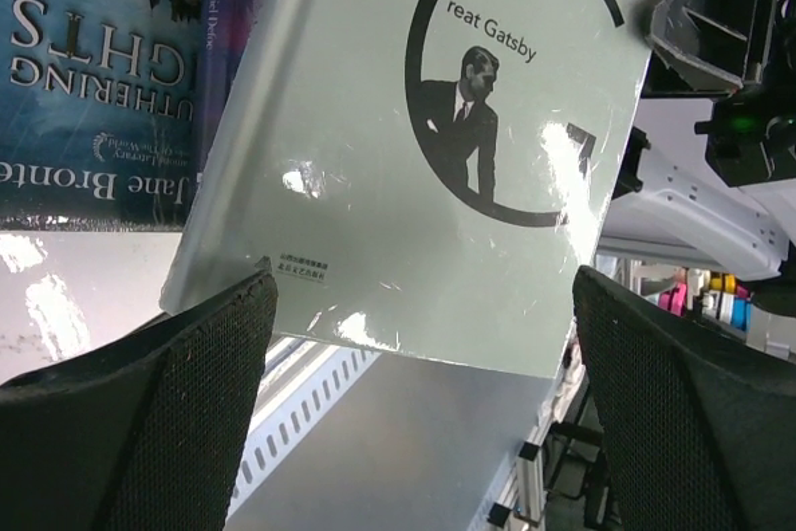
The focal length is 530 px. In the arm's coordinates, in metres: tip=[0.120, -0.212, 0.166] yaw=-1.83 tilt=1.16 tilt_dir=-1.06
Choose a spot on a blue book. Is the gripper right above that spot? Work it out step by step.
Blue book: pixel (94, 4)
Going straight down, the gripper lands at: (343, 262)
Error right in the picture ≈ -0.007 m
Error up in the picture ≈ 0.087 m
Picture right, in the arm's axes = (cos(yaw), sin(yaw)) = (cos(-1.83), sin(-1.83)) = (-0.256, -0.967)
Picture up, in the arm's axes = (-sin(yaw), cos(yaw)) = (0.967, -0.256)
Move = error right × picture right + error up × picture up = -0.007 × (-0.256, -0.967) + 0.087 × (0.967, -0.256) = (0.086, -0.016) m
Goal = tip + move = (0.120, -0.212) + (0.086, -0.016) = (0.206, -0.228) m
Distance to move = √(0.086² + (-0.016)²) = 0.087 m
Lined up (within 0.02 m)? 0.087 ≥ 0.02, so no
